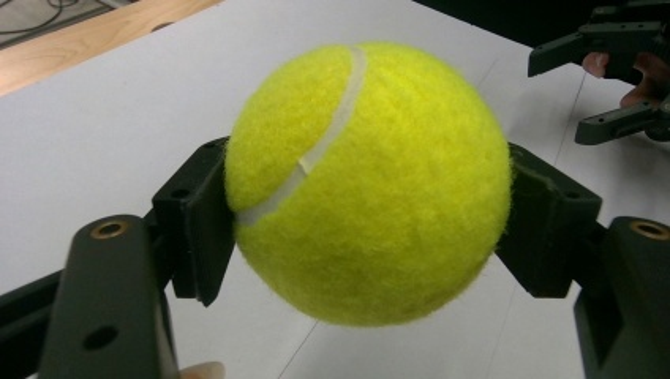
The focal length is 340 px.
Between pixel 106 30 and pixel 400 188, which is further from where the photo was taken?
pixel 106 30

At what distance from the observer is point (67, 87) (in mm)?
281

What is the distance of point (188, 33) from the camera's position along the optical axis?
1.150ft

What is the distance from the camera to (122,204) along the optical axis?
22.0 cm

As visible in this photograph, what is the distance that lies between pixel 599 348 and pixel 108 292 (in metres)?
0.09

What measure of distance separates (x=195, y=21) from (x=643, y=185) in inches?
18.20

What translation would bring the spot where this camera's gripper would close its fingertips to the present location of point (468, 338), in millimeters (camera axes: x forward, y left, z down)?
(89, -72, 91)

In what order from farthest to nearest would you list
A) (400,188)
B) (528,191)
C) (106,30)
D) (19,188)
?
1. (106,30)
2. (19,188)
3. (528,191)
4. (400,188)

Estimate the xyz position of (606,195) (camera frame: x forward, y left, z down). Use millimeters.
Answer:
(284, -226, 4)

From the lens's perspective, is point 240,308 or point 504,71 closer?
point 240,308

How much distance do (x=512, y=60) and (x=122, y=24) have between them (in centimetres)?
45.5

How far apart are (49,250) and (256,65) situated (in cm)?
22.4

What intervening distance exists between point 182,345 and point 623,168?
1.244 feet

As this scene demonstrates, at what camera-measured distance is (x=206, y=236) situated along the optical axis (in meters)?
0.08

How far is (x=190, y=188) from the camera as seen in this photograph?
0.08 metres

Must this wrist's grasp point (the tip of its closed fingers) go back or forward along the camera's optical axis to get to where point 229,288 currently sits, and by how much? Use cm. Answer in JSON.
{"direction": "forward", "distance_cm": 8.8}

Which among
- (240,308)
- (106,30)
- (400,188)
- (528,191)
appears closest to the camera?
(400,188)

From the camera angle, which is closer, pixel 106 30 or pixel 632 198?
pixel 632 198

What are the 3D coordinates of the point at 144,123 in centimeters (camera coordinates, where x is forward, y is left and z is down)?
(26.6, 14.9, -5.1)

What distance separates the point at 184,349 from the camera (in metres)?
0.17

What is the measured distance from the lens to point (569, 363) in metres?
0.20

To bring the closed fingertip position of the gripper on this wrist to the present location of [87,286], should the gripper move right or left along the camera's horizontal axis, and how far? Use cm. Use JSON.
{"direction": "left", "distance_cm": 4.6}

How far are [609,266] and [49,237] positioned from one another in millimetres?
260

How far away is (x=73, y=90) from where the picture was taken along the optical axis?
0.918ft

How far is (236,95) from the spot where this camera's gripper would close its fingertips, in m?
0.23

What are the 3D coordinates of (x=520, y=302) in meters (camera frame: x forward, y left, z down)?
(0.215, -0.117, 0.071)

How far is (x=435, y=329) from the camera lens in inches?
7.77
